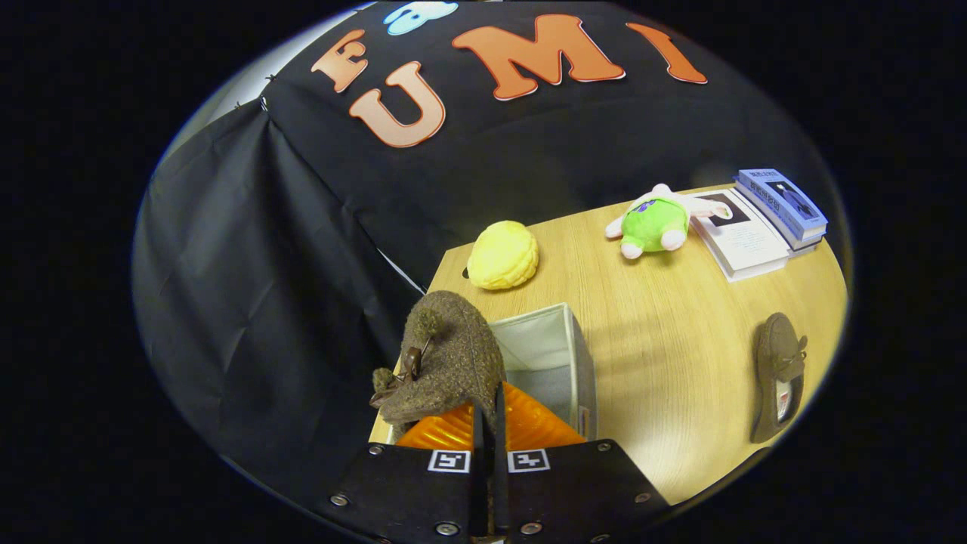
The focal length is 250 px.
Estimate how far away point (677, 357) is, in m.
0.26
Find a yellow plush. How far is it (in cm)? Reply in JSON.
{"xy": [502, 263], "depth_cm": 47.4}
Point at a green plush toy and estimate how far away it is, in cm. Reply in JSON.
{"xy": [650, 227], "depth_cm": 34.3}
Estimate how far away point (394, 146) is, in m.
0.62
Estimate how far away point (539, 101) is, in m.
0.45
